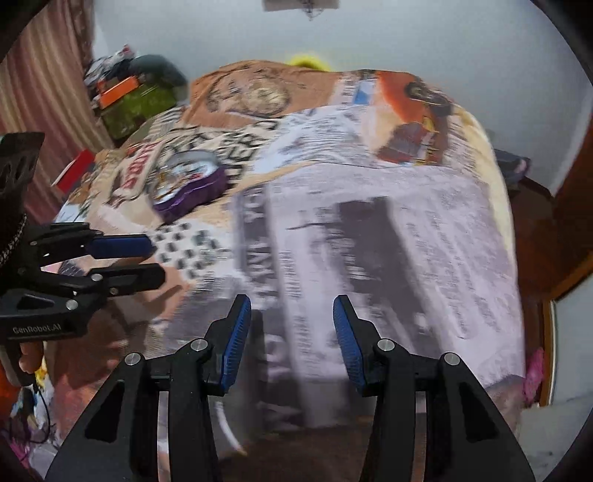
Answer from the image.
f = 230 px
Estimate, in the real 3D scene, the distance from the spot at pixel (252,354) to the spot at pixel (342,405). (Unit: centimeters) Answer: approximately 5.7 centimeters
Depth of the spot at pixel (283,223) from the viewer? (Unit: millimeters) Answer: approximately 189 millimeters
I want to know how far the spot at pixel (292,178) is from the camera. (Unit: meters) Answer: approximately 0.209 meters
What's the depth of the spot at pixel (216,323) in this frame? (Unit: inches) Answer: approximately 3.7 inches
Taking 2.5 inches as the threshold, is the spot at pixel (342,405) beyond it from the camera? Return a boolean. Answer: true
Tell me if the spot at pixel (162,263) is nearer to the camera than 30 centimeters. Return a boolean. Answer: true
